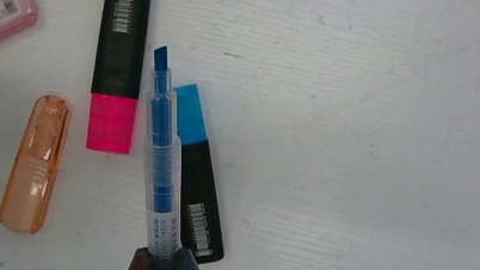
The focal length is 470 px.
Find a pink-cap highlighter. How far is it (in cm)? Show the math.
Position in the image: (117, 53)
Opposite edges: (95, 53), (142, 59)
Size in pixels = sqrt((142 - 95)^2 + (59 - 53)^2) = 47 px
Actual size ≈ 2.7 cm
Depth = focal length * actual size / size in pixels = 470 * 2.7 / 47 = 27.0 cm
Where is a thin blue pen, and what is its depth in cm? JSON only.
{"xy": [160, 154], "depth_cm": 12.3}
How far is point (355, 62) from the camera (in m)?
0.26
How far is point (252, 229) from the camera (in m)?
0.29
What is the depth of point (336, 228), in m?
0.28
